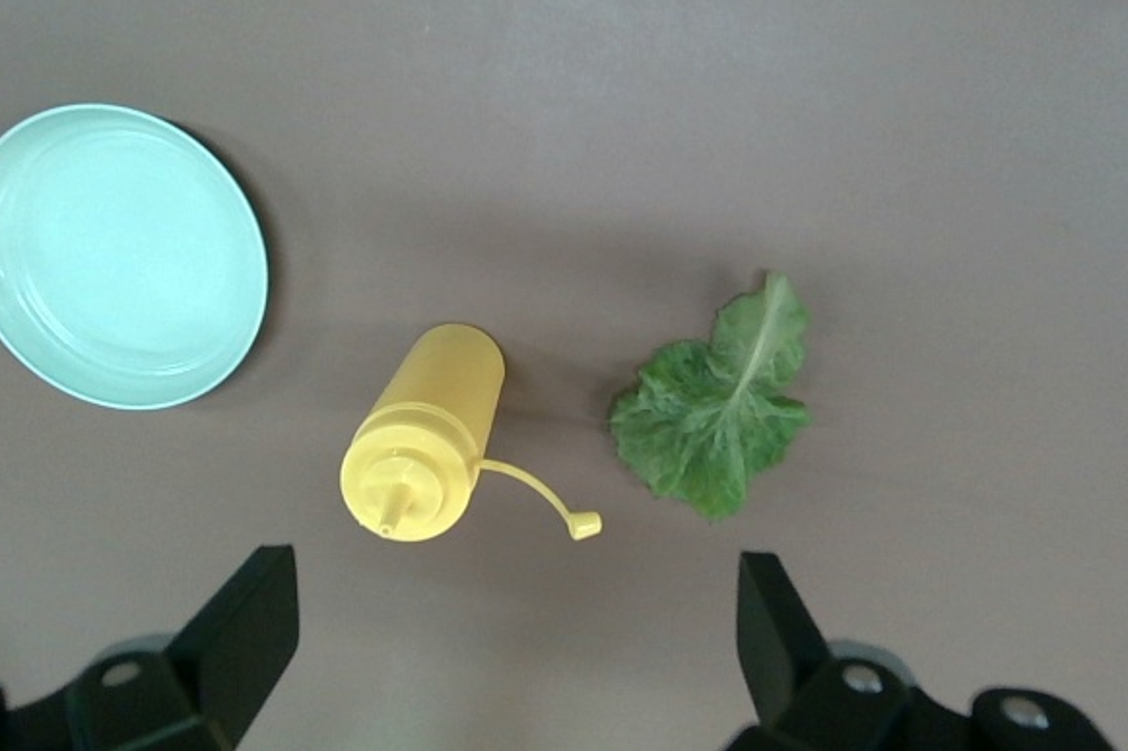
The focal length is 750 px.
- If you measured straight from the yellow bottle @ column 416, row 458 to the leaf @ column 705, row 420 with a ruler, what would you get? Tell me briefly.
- 217 mm
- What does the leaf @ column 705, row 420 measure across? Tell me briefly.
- 108 mm or so.
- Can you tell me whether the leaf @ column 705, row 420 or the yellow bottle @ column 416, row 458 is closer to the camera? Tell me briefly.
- The yellow bottle.
